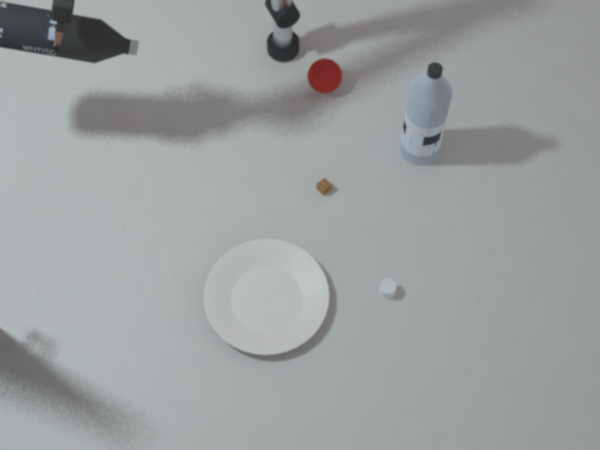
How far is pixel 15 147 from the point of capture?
2459 mm

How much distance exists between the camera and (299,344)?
87.70 inches

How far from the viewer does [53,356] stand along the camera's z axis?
2239mm

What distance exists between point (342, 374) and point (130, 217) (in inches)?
22.55

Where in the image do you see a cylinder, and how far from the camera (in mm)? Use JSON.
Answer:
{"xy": [387, 288], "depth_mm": 2281}

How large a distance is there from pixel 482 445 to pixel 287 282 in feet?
1.694

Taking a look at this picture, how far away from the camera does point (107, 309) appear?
2286mm

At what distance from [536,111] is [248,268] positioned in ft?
2.486

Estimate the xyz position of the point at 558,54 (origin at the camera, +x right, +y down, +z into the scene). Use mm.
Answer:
(603, -397, 2578)

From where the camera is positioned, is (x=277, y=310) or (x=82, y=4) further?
(x=82, y=4)

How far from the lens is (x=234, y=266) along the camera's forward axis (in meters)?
2.318

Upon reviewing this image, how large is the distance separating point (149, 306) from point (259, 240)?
267 mm

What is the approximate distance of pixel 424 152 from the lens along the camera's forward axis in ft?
7.845

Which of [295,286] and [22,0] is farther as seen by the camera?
[22,0]

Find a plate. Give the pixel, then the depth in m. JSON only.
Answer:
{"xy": [266, 296], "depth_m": 2.296}

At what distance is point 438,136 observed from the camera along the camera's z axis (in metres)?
2.350

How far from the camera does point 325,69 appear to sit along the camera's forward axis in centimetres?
246.9

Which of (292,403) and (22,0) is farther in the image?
(22,0)

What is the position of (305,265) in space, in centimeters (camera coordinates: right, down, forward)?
(1.1, 8.6, 231.5)
